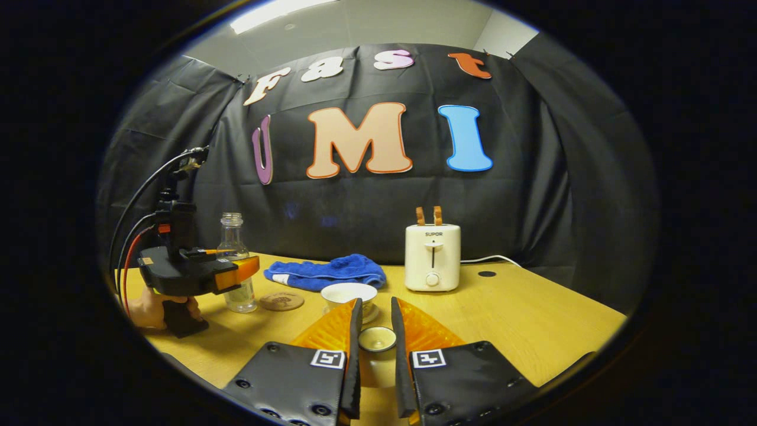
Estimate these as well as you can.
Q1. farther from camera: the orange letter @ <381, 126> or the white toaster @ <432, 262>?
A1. The orange letter.

